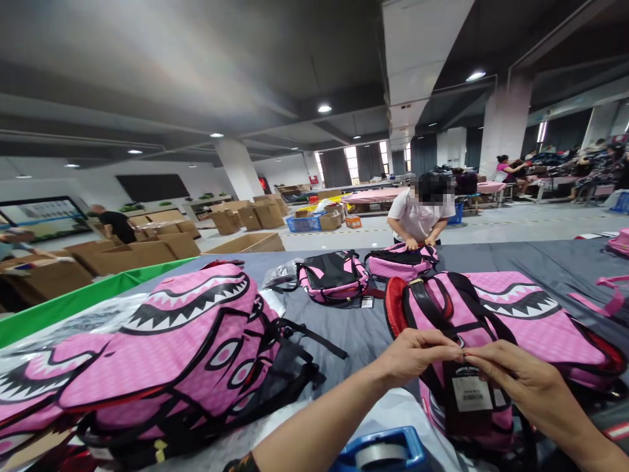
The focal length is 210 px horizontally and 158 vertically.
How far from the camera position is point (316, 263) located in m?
1.30

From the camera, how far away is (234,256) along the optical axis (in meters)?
2.08

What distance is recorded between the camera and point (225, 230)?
683.7 cm

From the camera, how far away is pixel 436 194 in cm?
104.0

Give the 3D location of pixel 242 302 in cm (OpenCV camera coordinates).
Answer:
(-21.9, 27.7, 67.9)

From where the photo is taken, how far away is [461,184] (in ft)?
13.30

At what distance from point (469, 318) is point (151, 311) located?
847 millimetres

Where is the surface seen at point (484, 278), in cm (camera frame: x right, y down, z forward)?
(71.2, 23.9, 76.7)

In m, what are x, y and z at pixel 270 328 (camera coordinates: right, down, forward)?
(-0.157, 0.450, 0.784)

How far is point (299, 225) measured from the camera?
16.317 ft

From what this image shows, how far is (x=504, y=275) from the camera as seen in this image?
74.0cm

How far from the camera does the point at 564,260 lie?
3.176ft

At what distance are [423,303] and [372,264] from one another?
2.747ft

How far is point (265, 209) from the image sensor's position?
5.51m
